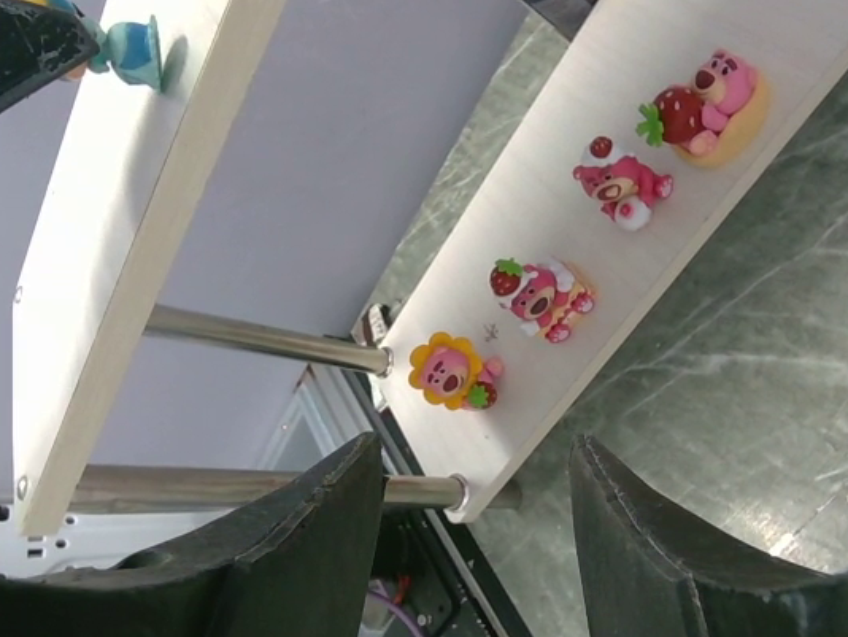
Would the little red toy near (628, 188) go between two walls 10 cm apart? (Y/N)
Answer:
Y
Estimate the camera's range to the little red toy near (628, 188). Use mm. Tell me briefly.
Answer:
The camera is separated from the little red toy near (628, 188) by 384 mm.
